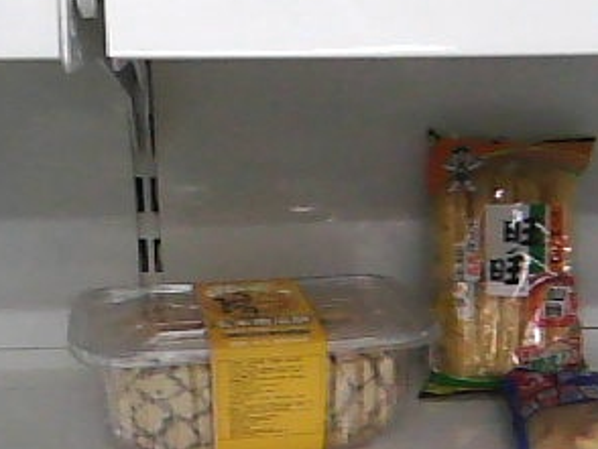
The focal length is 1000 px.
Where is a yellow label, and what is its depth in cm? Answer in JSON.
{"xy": [271, 364], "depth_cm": 62.2}
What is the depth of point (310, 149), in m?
0.79
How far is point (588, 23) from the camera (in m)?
0.42
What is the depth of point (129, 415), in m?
0.64
